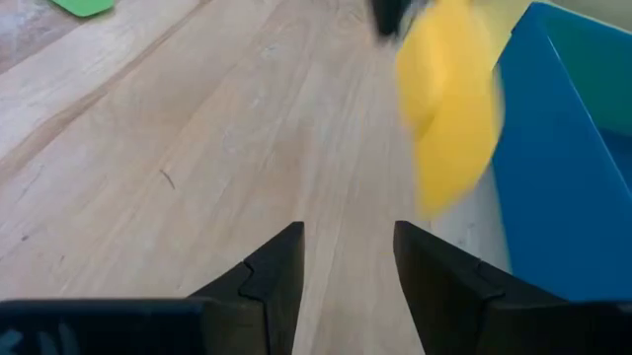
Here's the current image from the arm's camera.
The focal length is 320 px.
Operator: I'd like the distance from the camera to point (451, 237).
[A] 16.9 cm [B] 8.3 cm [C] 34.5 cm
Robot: [A]
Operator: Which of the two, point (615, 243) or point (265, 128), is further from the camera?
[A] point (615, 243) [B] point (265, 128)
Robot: [B]
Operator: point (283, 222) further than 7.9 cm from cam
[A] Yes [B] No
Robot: [A]
